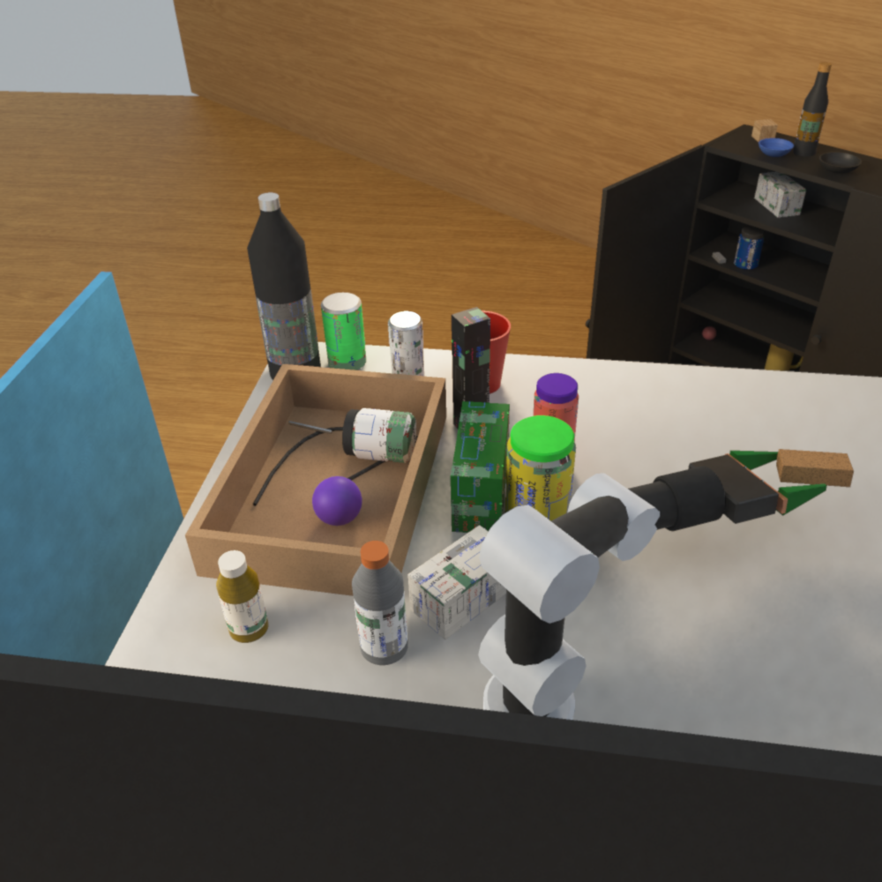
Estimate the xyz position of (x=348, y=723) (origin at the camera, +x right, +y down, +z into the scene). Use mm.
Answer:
(-58, 179, 548)

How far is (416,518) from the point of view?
46.67 inches

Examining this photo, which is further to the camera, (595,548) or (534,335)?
(534,335)

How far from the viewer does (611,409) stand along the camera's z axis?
1.371 metres

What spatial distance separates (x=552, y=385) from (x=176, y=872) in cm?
72.0

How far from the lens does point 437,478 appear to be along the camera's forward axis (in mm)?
1254

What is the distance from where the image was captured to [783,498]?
104.4 centimetres

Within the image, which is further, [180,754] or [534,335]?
[534,335]

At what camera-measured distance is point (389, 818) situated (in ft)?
2.026

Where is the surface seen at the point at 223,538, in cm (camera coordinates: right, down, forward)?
(-26.7, 12.0, 106.4)

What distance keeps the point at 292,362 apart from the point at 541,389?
45.9 centimetres

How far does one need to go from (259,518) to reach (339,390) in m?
0.262

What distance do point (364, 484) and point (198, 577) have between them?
265mm

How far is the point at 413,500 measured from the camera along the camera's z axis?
1.146 m

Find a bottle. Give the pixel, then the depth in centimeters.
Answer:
(241, 598), 98.4 centimeters

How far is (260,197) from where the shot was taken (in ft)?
4.201

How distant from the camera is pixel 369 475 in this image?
125.8 cm

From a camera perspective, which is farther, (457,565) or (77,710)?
(457,565)
